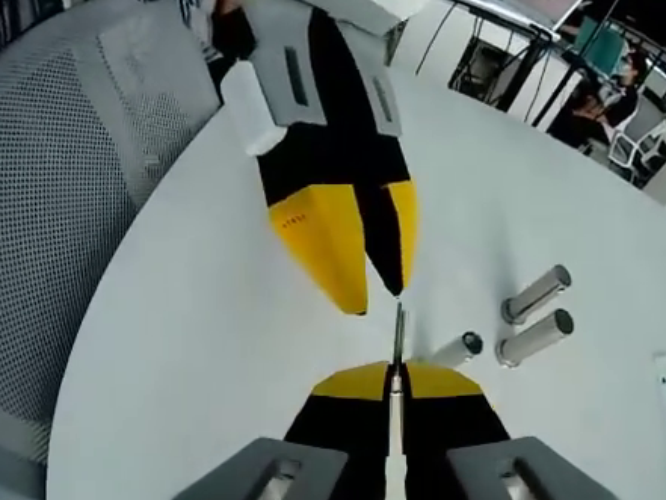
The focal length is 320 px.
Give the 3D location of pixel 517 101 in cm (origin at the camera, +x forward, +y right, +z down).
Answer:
(162.2, 114.7, -93.1)

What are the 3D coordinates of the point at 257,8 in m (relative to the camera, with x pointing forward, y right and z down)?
(0.092, -0.032, -0.087)

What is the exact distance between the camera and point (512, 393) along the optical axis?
0.640 ft

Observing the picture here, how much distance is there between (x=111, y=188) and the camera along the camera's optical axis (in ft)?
0.716

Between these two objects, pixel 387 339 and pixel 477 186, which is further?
pixel 477 186

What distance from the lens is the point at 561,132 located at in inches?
68.56

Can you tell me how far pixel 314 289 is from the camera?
0.717ft

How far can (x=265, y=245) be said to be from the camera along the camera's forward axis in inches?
9.03

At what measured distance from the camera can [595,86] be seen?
1476mm

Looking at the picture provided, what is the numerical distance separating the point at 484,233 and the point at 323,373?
20.2 centimetres

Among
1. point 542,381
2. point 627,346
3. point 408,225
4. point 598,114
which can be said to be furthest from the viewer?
point 598,114

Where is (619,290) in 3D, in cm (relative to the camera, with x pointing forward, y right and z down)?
(28.2, 35.7, 6.3)

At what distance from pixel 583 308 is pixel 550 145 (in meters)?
0.350

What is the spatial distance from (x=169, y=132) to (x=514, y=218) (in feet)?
1.213

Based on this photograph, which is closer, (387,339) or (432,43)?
(387,339)

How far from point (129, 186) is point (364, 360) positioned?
238 millimetres

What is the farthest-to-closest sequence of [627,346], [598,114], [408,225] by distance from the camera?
1. [598,114]
2. [627,346]
3. [408,225]

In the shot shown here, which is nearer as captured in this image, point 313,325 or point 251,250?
point 313,325

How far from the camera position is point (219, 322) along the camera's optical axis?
0.191 meters

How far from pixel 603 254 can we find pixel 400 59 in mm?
2030

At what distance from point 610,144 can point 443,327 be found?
2.443 meters

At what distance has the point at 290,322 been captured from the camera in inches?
7.93

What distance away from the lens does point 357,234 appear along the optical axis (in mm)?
107
